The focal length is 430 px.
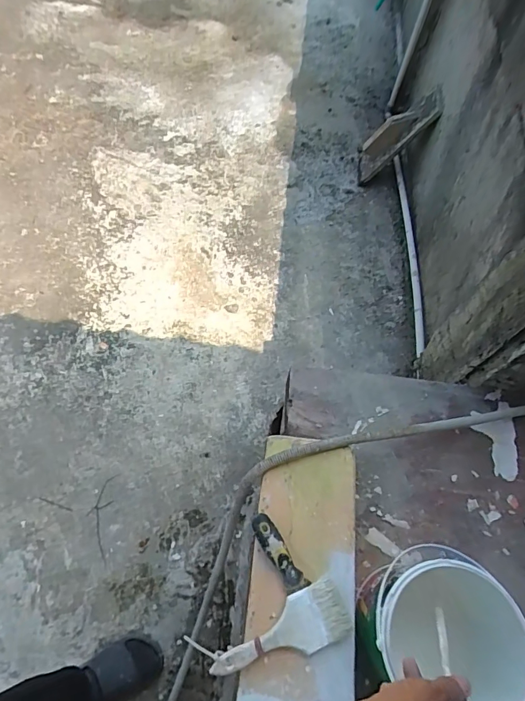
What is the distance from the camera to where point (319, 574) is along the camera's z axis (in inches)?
24.62

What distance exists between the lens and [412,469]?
798 mm

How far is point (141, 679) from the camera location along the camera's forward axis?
3.024 ft

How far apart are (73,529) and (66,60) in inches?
86.80

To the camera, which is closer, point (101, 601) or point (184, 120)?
point (101, 601)

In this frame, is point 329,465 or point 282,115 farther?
point 282,115

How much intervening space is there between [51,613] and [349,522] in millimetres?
801

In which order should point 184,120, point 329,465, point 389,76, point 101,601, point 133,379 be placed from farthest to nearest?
point 389,76, point 184,120, point 133,379, point 101,601, point 329,465

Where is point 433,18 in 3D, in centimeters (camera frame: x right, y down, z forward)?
(68.6, -133.3, 171.0)

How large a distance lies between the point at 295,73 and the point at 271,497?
2298mm

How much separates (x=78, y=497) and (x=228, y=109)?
1.733m

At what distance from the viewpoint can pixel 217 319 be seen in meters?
1.375

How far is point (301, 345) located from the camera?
1362 millimetres

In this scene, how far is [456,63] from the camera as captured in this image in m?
1.498

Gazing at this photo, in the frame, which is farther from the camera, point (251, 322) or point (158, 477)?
point (251, 322)

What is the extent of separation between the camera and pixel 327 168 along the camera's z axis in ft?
5.891

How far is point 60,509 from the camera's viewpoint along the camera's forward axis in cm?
110.7

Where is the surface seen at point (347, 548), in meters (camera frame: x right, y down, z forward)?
(0.129, 0.301, 0.646)

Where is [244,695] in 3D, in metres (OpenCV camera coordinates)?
(-0.025, 0.459, 0.567)

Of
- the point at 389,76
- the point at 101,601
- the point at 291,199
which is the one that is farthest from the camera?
the point at 389,76

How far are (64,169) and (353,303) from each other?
123.4cm

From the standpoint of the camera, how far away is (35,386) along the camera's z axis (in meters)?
1.253

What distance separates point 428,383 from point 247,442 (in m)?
0.534
